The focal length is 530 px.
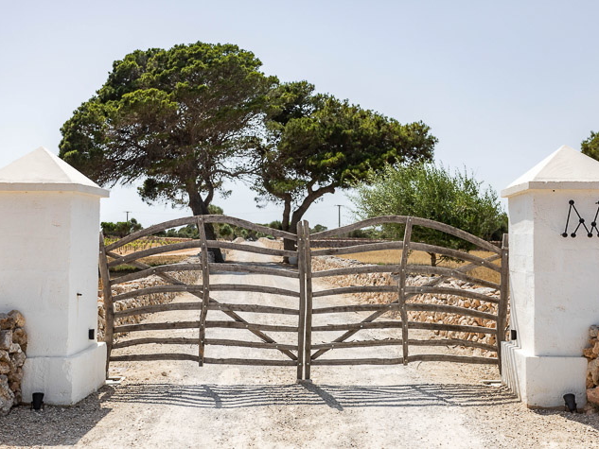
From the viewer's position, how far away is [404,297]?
660cm

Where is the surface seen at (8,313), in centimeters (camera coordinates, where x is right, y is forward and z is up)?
(-294, 540, -90)

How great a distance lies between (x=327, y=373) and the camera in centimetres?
699

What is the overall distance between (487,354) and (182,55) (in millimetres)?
23853

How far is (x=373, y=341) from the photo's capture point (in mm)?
6662

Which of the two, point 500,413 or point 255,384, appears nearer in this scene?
point 500,413

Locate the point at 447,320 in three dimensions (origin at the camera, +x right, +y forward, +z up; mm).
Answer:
(2704, 9647, -1767)

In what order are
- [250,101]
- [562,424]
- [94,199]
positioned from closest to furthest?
1. [562,424]
2. [94,199]
3. [250,101]

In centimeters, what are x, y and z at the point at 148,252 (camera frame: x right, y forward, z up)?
(-189, 664, -35)

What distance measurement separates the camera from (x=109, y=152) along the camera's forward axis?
86.2ft

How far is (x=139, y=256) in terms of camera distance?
6.51m

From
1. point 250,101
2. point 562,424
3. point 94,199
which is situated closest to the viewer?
point 562,424

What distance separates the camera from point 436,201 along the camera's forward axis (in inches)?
600

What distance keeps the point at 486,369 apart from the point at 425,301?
3897mm

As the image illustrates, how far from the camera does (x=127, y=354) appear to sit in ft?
26.7

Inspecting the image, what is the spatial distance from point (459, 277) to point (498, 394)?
1.44 metres

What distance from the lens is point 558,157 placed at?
5894 mm

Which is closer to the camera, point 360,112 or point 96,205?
point 96,205

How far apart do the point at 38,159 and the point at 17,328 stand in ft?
5.99

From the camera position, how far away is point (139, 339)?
22.2 ft

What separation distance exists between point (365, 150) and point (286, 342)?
69.7 ft

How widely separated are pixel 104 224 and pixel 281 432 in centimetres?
5288

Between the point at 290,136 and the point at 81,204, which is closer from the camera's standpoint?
the point at 81,204
